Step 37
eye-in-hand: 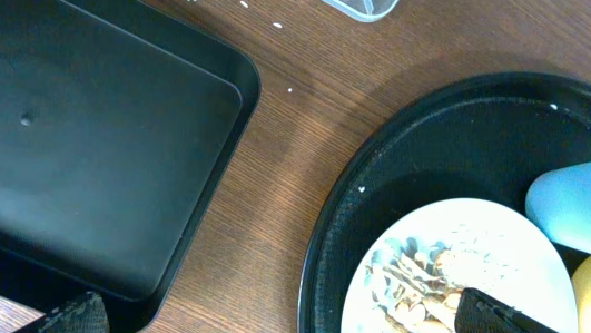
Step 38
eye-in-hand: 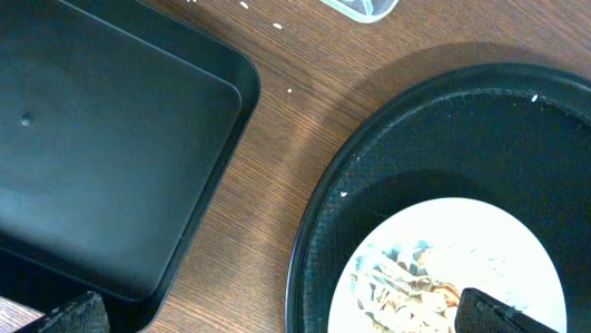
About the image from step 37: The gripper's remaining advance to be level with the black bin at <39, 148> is 15.4 cm.
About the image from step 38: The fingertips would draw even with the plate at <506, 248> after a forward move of 15.9 cm.
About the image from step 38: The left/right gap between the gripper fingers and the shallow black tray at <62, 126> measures 15.0 cm left.
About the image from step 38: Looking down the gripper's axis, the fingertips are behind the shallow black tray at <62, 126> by 16.3 cm.
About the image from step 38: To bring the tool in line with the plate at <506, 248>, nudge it right.
